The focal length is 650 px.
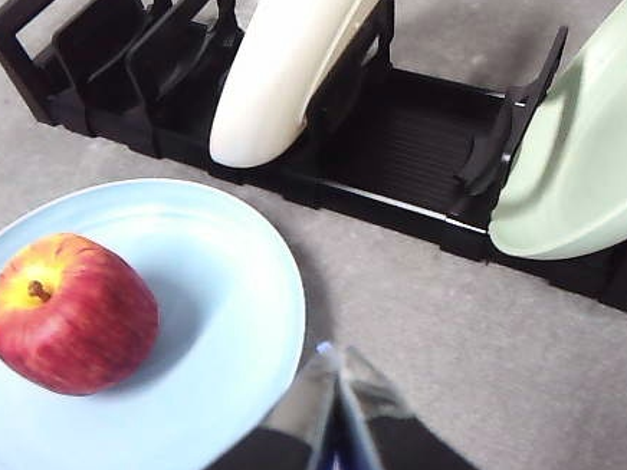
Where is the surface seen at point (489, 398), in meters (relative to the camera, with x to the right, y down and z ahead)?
(0.083, 0.077, 0.302)

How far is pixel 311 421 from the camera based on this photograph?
0.098 meters

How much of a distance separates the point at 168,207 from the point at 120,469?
0.485 feet

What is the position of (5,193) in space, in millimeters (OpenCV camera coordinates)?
(-198, -27, 427)

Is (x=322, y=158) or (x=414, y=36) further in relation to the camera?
(x=414, y=36)

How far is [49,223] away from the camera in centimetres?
38.1

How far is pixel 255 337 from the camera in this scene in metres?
0.332

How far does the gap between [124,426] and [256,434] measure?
0.799 feet

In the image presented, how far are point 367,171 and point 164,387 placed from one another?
0.170 metres

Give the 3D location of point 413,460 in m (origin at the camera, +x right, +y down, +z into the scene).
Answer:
(0.013, 0.030, 0.086)

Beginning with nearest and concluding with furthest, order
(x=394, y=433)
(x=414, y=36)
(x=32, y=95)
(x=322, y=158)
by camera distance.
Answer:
1. (x=394, y=433)
2. (x=322, y=158)
3. (x=32, y=95)
4. (x=414, y=36)

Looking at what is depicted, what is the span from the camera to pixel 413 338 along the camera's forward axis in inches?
12.87

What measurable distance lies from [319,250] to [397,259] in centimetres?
4.5

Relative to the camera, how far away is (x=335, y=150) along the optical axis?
15.48 inches

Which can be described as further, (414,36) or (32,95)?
(414,36)

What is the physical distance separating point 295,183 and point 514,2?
236 millimetres

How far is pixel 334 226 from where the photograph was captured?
1.237ft

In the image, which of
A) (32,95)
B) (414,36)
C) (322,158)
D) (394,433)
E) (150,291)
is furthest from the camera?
(414,36)

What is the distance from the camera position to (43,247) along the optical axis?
11.95 inches

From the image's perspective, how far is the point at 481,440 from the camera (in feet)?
0.956

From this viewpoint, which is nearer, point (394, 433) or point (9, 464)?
point (394, 433)

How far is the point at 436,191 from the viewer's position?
376 millimetres

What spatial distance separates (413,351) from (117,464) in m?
0.150
